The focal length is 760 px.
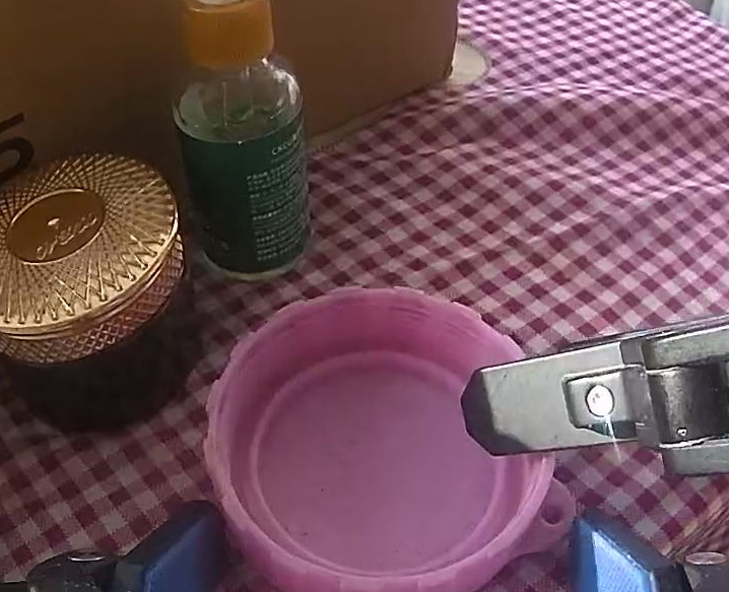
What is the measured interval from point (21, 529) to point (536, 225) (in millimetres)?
160

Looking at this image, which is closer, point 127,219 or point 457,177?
point 127,219

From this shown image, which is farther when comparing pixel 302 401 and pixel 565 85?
pixel 565 85

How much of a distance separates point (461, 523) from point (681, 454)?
0.067m

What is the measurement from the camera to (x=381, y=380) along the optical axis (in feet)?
0.535

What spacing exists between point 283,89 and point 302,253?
0.050 metres

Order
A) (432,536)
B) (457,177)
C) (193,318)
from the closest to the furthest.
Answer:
(432,536), (193,318), (457,177)

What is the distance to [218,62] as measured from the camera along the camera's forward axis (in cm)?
16.0

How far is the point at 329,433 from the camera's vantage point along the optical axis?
0.156 metres

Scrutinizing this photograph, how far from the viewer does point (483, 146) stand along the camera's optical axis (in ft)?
0.797

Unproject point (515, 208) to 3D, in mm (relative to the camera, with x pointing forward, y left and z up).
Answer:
(221, -44, 26)

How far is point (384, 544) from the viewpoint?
0.465 ft

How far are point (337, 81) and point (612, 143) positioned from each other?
0.307ft

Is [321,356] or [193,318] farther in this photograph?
[193,318]

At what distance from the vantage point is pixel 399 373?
0.164 metres

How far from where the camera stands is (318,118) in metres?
0.239

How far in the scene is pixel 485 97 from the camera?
250 mm

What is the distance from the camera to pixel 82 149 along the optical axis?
0.188m

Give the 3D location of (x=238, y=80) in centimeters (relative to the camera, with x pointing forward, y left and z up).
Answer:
(16.6, 2.9, 4.9)

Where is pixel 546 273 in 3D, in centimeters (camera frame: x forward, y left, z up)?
(20.6, -5.0, 0.6)

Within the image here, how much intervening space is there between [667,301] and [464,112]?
9.3cm

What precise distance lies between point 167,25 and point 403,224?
8.6cm

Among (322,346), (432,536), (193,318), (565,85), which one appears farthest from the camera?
(565,85)
